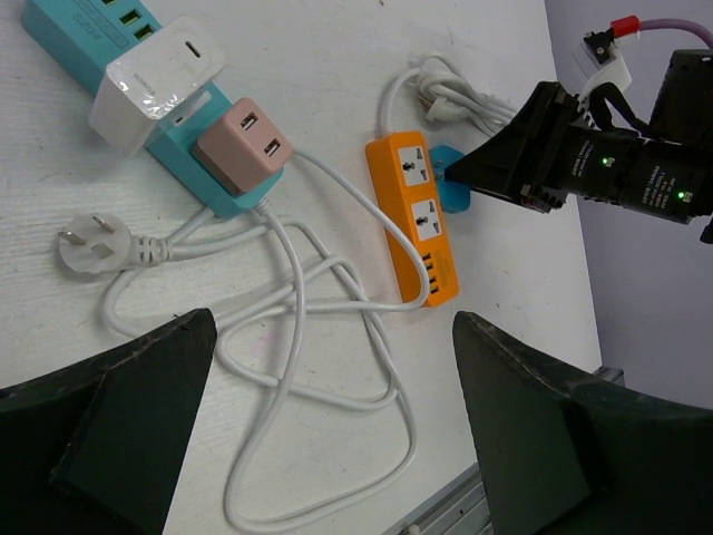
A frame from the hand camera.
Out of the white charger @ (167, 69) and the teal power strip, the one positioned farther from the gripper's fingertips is the teal power strip.
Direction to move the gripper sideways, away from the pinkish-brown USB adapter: right.
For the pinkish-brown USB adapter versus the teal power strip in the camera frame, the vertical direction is down.
